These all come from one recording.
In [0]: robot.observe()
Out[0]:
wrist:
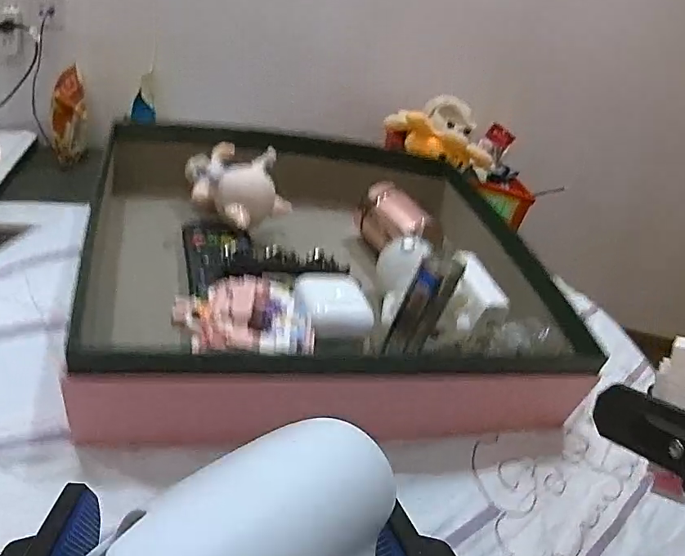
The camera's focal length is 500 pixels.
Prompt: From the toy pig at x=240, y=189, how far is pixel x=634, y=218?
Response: 1651mm

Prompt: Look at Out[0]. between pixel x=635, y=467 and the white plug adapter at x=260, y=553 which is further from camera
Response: Pixel x=635, y=467

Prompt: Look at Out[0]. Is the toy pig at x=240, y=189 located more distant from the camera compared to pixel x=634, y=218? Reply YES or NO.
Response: NO

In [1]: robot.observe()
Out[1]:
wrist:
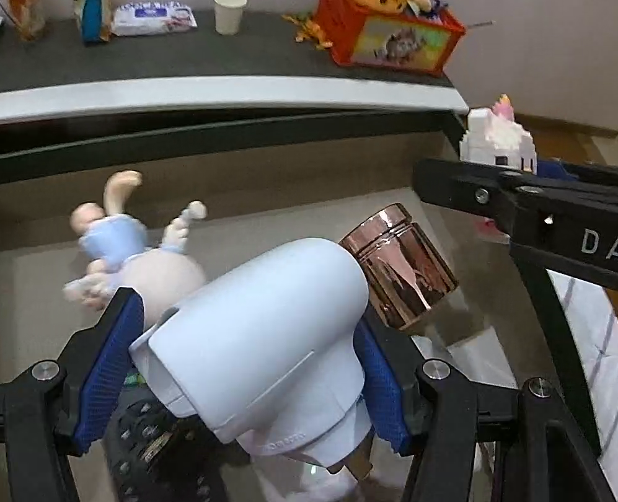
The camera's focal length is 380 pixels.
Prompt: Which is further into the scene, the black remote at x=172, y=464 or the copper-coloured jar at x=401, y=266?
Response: The copper-coloured jar

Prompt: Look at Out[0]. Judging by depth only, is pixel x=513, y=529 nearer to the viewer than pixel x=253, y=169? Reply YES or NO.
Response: YES

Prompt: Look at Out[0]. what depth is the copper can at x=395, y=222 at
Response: 345mm

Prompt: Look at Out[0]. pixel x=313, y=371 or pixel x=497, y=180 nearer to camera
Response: Pixel x=313, y=371

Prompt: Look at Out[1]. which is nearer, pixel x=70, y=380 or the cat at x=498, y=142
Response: Pixel x=70, y=380

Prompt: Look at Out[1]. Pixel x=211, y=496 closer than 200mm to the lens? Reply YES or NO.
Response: YES

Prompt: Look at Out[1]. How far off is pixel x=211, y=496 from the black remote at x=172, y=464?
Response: 21mm

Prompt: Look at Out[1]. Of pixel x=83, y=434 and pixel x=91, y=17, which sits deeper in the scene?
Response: Pixel x=91, y=17

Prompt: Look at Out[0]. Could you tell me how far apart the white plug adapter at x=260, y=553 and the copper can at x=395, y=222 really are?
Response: 292mm

